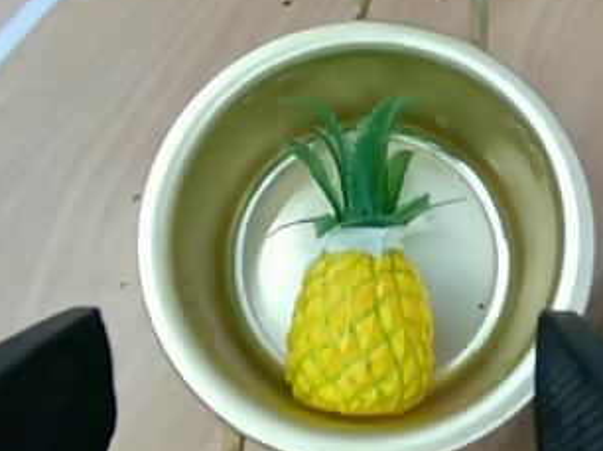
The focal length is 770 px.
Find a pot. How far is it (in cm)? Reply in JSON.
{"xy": [503, 255], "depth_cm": 33.7}
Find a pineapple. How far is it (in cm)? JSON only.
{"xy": [361, 325], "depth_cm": 27.7}
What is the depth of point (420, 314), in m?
0.293
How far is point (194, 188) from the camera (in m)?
0.296
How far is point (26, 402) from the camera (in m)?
0.092
